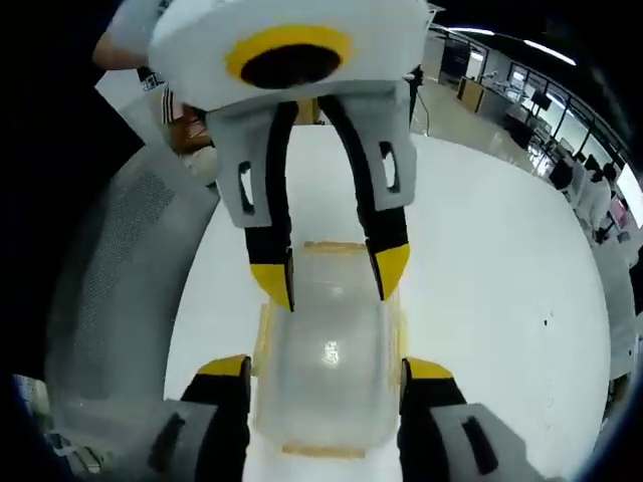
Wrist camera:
Q: Quick one: depth of the point at (245, 349)? Use m.
A: 0.213
Q: What's the distance from my viewpoint to the point at (388, 293)? Use m.
A: 0.136
Q: Need the closer of the point at (459, 276) and the point at (177, 395) to the camera.
A: point at (177, 395)
Q: What's the camera depth reading for the point at (340, 117)? Use m.
A: 0.080
Q: From where the camera stands, is the point at (167, 342) or the point at (478, 387) closer?
A: point at (478, 387)
